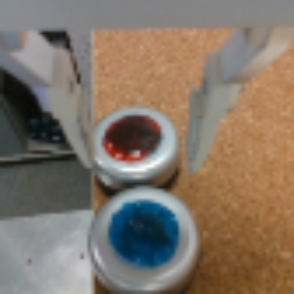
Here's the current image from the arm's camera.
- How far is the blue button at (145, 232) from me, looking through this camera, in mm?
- Around 218mm.
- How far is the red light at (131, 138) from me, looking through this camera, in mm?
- Around 267mm.
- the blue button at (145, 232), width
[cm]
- 4.0cm or so.
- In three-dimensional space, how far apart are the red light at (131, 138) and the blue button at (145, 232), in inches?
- I'd say 3.0in.
